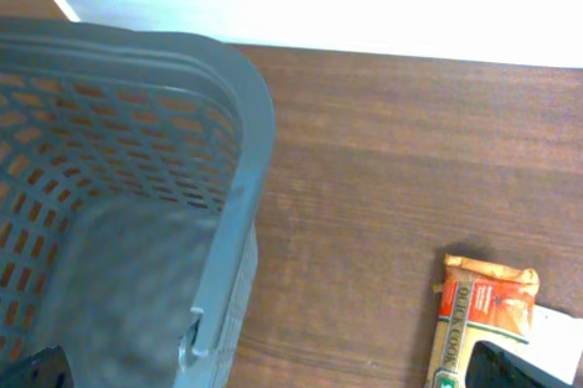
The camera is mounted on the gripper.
If the end effector travels 0.6 meters straight along where it's pointed, does it stop short of the basket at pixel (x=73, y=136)?
Answer:
No.
Please report the left/right offset of the basket from the gripper.
Answer:
Left 0.185 meters.
